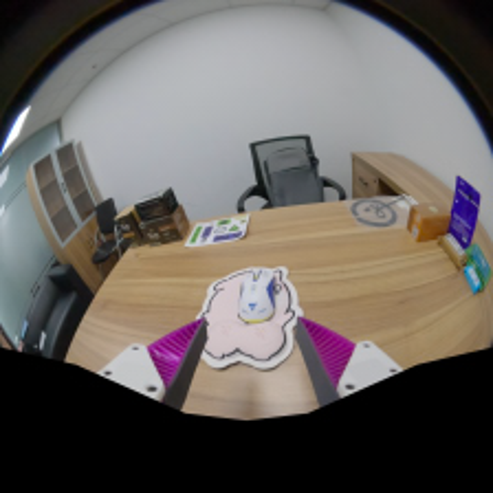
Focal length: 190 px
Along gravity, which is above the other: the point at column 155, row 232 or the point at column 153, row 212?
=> The point at column 153, row 212
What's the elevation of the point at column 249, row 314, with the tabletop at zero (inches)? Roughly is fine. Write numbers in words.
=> One inch
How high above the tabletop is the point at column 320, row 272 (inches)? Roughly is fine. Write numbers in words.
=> Zero inches
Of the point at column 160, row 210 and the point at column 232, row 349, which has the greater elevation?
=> The point at column 160, row 210
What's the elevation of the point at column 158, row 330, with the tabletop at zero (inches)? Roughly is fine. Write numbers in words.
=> Zero inches
